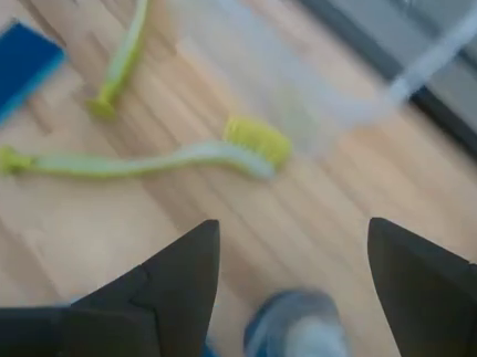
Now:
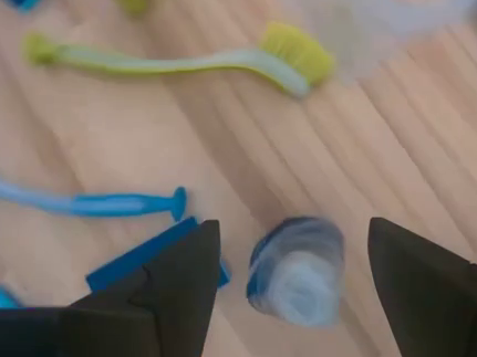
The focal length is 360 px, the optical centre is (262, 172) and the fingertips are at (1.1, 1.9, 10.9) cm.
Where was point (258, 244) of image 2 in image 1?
[249, 326]
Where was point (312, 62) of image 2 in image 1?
[273, 148]
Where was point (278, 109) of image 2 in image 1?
[249, 195]
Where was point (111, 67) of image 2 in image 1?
[85, 171]
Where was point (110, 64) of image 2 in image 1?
[84, 168]
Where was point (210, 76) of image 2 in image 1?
[183, 171]
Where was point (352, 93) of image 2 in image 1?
[311, 171]
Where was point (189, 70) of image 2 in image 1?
[162, 166]
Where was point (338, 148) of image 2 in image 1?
[307, 222]
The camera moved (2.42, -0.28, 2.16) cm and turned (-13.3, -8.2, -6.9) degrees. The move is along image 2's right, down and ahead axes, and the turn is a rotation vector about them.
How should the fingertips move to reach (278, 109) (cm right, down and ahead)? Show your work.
Match in image 1: (249, 195)
Lens distortion: small
Corrected for the turn = (249, 195) rotated by (13.3, 8.2, 6.9) degrees = (303, 112)
Shift in x = 303 - 278 = 25 px
Pixels from centre = 303 - 262 = 41 px
Depth = (focal length · move right - pixels from centre · move ahead) / shift = (360 · 2.42 - 41 · 2.16) / 25 = (871.2 - 88.56) / 25 = 782.64 / 25 = 31.3 cm
Right of the camera = (x - centre x) · depth / focal length = (278 - 262) · 31.3 / 360 = 1.4 cm
Down from the camera = (y - centre y) · depth / focal length = (109 - 172) · 31.3 / 360 = -5.5 cm
Offset = (right, down, depth) - fingertips = (1.4, -5.5, 31.3) - (1.1, 1.9, 10.9) = (0.3, -7.4, 20.4) cm
If I closed now, would that point be between the fingertips? no
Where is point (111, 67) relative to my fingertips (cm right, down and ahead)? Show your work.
Match in image 1: (85, 171)
Lens distortion: small
Corrected for the turn = (85, 171) rotated by (13.3, 8.2, 6.9) degrees = (147, 70)
Shift in x = 147 - 111 = 36 px
Pixels from centre = 147 - 262 = -115 px
Depth = (focal length · move right - pixels from centre · move ahead) / shift = (360 · 2.42 - (-115) · 2.16) / 36 = (871.2 - (-248.4)) / 36 = 1119.6 / 36 = 31.1 cm
Right of the camera ≈ -13.2 cm
Down from the camera ≈ -9.1 cm
Offset = (right, down, depth) - fingertips = (-13.2, -9.1, 31.1) - (1.1, 1.9, 10.9) = (-14.3, -11.0, 20.2) cm
If I closed now, would that point be between the fingertips? no
